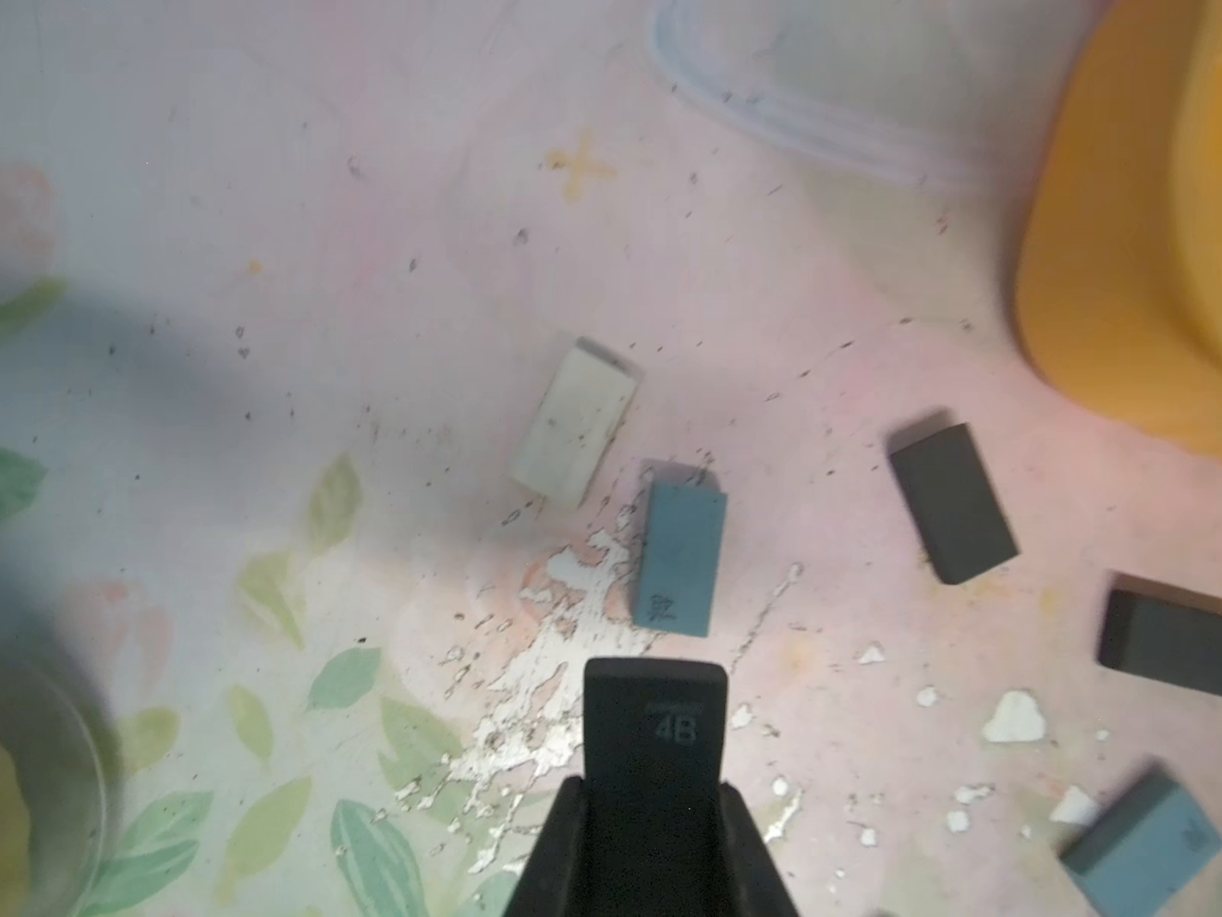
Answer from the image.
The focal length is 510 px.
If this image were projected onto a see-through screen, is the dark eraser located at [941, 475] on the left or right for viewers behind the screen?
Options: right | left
left
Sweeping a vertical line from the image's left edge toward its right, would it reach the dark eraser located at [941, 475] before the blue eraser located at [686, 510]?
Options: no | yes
no
